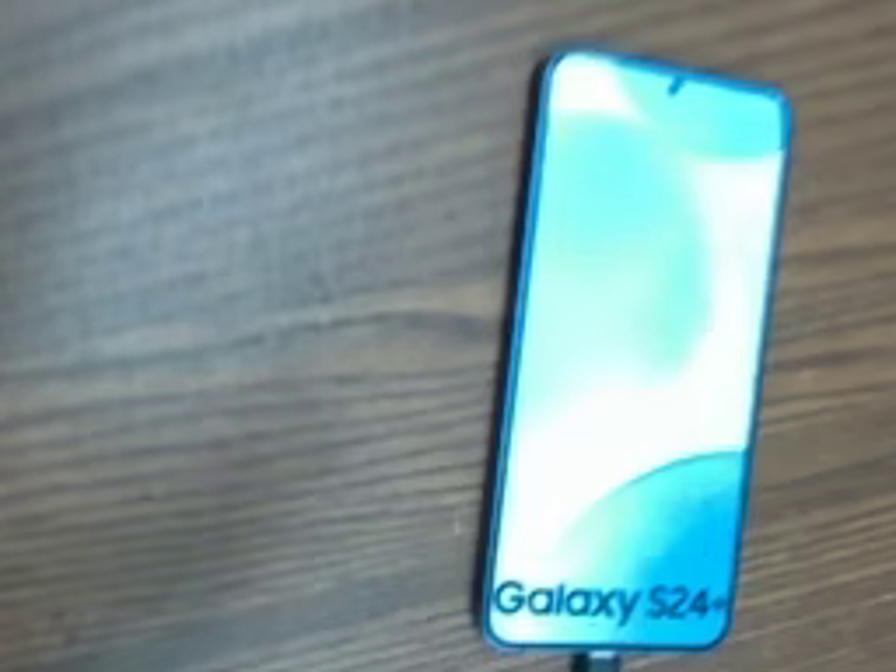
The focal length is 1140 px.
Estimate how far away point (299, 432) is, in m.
0.28
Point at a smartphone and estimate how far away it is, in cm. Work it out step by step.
Location: (663, 138)
Endpoints: (599, 650), (671, 63)
Size in pixels = sqrt((671 - 599)**2 + (650 - 63)**2) = 591 px
Physical size ~ 15.8 cm
Distance from the camera = focal length * physical size / size in pixels = 1140 * 15.8 / 591 = 30.5 cm
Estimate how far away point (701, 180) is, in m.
0.31
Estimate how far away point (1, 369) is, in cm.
26.0
